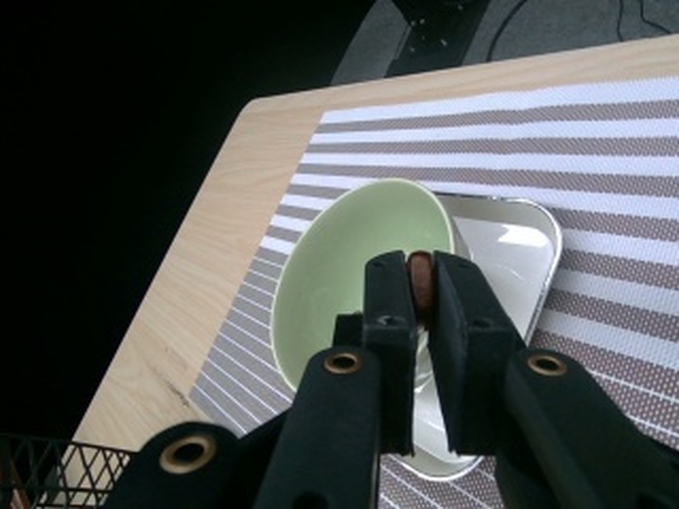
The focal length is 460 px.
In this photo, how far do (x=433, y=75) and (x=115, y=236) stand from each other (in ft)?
3.015

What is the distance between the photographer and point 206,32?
1.202m

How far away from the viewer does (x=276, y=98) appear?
0.567 metres

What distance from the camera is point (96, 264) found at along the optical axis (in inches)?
41.56

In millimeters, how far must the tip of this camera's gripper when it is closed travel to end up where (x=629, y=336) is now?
147

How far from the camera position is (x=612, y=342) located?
0.664 feet

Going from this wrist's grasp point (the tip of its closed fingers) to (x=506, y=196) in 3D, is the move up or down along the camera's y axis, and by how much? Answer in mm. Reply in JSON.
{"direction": "up", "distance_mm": 42}

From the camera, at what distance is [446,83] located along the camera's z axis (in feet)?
1.171

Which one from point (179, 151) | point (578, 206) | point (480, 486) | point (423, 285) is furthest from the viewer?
point (179, 151)

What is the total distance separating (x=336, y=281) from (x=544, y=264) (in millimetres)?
123

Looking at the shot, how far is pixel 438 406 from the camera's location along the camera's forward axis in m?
0.247

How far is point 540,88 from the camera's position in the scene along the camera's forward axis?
11.42 inches

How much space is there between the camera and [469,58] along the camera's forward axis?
4.580 feet

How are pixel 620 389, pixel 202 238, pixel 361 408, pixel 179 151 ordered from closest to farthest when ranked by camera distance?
pixel 361 408 < pixel 620 389 < pixel 202 238 < pixel 179 151

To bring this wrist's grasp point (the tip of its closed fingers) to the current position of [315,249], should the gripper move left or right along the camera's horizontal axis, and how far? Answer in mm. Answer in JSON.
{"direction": "left", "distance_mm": 31}

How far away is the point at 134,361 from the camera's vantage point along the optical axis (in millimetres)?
537

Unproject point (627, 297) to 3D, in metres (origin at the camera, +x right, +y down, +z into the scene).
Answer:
(0.134, 0.020, 0.205)

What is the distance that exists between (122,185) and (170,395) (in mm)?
768

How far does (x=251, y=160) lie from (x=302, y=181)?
12.2 centimetres

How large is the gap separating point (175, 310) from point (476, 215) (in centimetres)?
36.7

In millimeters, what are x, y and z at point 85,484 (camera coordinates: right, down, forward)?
(-263, 240, 496)

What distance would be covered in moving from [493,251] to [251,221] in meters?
0.285

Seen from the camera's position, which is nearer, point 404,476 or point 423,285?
point 423,285

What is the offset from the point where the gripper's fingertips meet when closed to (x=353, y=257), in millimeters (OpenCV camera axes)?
(-8, -4, 178)

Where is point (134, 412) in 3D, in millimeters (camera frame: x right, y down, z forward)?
(-210, 163, 487)

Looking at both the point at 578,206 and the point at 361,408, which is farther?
the point at 578,206

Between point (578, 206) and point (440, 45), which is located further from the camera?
point (440, 45)
